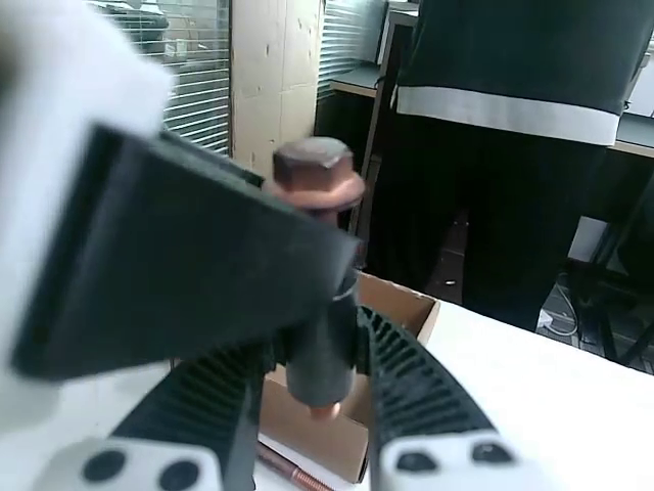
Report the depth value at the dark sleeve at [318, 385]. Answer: 13.5 centimeters
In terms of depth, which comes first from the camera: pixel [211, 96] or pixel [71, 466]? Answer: pixel [71, 466]
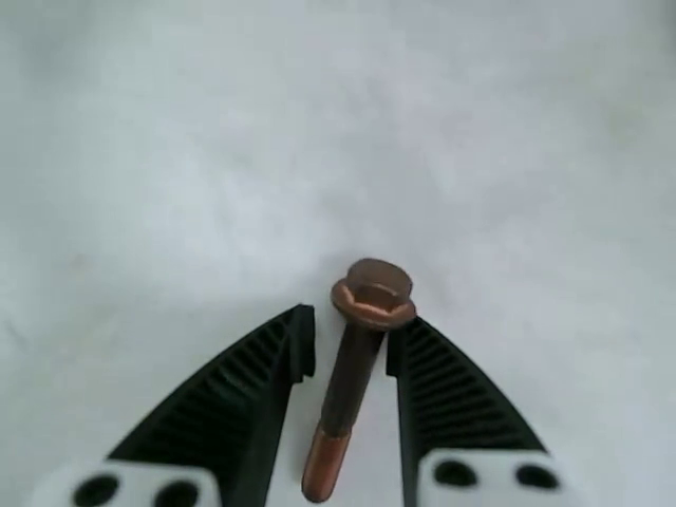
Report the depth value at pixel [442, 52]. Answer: 11.0 centimeters
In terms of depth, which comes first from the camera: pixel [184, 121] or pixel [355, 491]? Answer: pixel [184, 121]
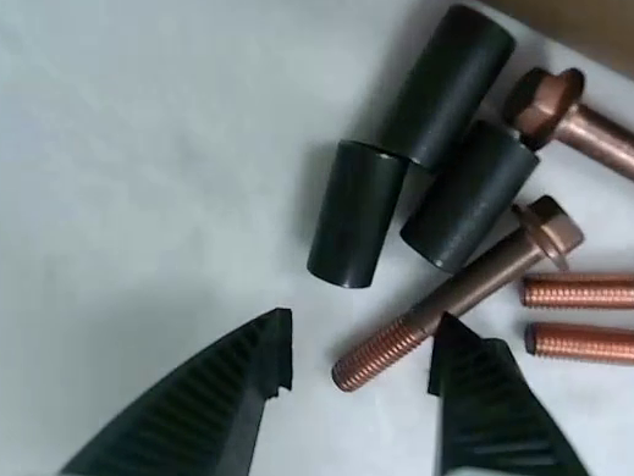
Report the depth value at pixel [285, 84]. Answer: 14.1 centimeters
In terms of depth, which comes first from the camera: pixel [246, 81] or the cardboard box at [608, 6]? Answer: the cardboard box at [608, 6]
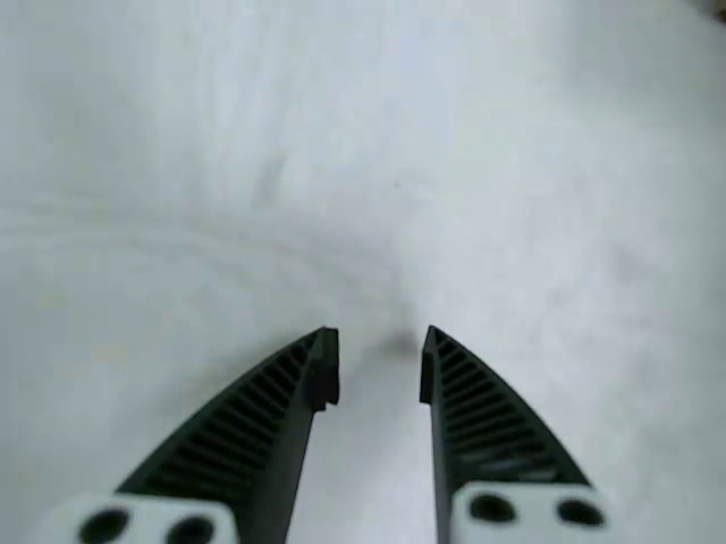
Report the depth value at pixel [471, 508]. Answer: 6.9 centimeters
